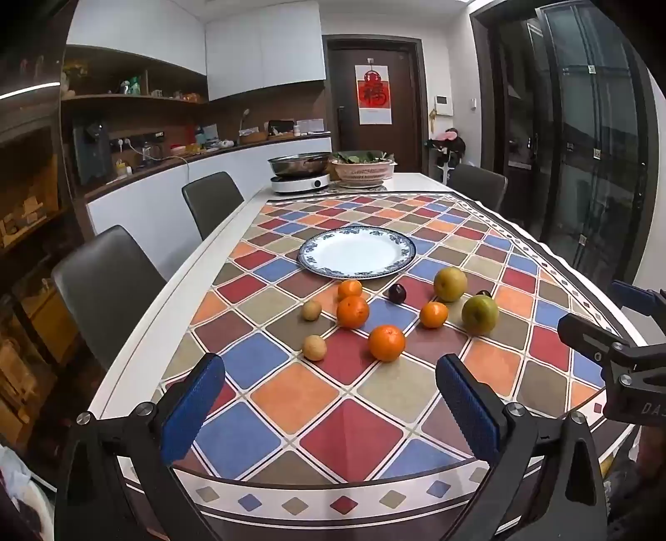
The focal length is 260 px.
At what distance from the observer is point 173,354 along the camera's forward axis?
288 mm

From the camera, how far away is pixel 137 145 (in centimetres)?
115.0

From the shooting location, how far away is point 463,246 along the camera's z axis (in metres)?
0.488

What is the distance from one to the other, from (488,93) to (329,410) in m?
2.337

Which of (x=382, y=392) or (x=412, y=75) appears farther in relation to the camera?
(x=412, y=75)

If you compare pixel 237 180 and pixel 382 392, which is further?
pixel 237 180

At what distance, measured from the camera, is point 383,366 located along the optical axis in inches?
10.22

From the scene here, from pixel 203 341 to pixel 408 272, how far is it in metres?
0.335

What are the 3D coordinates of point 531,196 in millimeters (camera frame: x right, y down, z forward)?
(1424, -613, 1315)

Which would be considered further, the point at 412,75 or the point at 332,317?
the point at 412,75

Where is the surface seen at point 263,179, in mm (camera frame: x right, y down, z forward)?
(-580, -893, 2043)

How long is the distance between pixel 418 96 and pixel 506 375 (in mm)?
2717

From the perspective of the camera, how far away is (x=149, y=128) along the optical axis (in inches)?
49.83

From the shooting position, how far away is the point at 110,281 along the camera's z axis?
58.8 cm

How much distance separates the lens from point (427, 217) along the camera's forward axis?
643 millimetres

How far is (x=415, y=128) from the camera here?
2.195m

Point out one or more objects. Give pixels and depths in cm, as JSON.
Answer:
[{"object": "small orange", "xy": [349, 290], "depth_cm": 34.8}, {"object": "table", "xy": [137, 365], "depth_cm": 26.8}, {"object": "blue-rimmed plate", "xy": [358, 252], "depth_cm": 48.6}, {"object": "checked tablecloth", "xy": [349, 433], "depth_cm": 19.9}]

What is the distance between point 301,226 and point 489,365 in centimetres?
53.2
